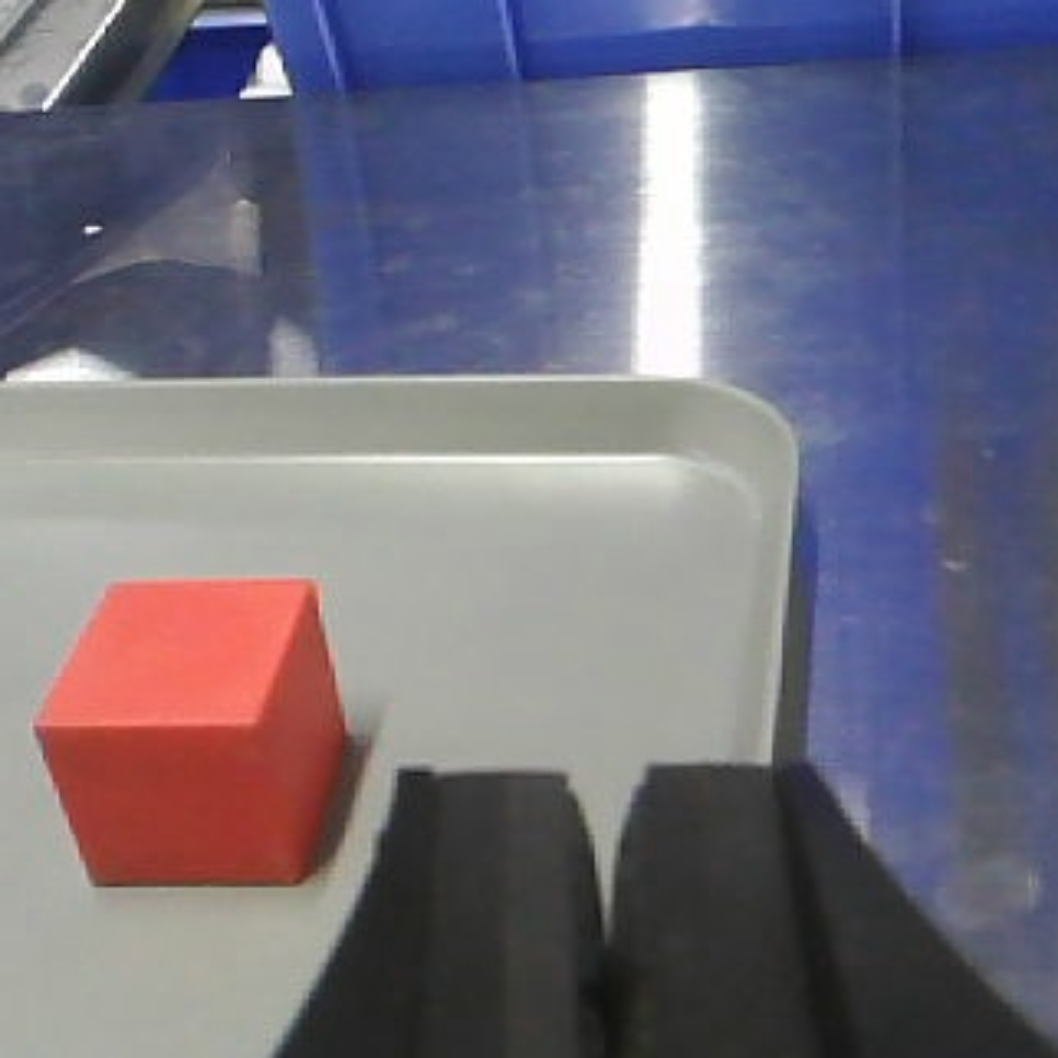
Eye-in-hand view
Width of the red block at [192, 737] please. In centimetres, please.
5.2 centimetres

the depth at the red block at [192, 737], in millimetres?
246 millimetres

